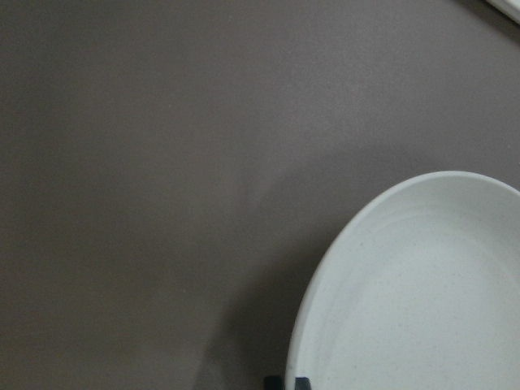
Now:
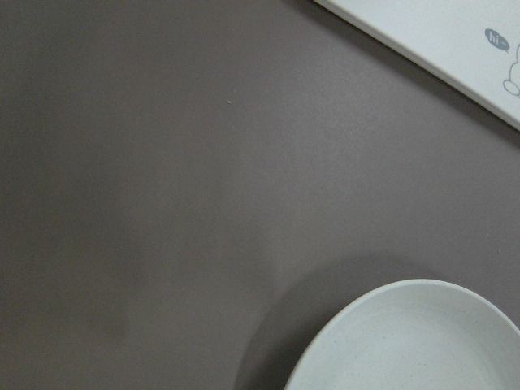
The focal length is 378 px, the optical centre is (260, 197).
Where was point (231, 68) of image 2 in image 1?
out of view
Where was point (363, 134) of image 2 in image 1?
[374, 32]
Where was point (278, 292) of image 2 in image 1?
[281, 192]
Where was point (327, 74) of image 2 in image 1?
out of view
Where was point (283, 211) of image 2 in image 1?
[287, 109]
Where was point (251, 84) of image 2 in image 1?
out of view
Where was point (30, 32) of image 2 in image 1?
out of view
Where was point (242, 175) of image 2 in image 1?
[241, 67]
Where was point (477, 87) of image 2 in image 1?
out of view
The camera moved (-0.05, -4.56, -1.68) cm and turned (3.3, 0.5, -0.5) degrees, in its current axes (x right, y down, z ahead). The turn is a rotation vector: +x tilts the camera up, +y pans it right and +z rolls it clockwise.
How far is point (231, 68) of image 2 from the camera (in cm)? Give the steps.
Match in image 1: out of view, so can't triangulate
Estimated depth ≈ 24.0 cm
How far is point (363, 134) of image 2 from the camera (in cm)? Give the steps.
Match in image 1: (374, 32)
Lens distortion: small
With the camera's turn undone = (374, 32) rotated by (-3.3, -0.5, 0.5) degrees = (369, 59)
Disparity in y = 59 − 134 = -75 px
Pixels from centre = 59 − 197 = -138 px
Depth = (focal length × move down − pixels from centre × move ahead) ÷ disparity = (378 × (-4.56) − (-138) × (-1.68)) ÷ (-75) = (-1723.68 − 231.84) ÷ (-75) = -1955.52 ÷ (-75) = 26.1 cm
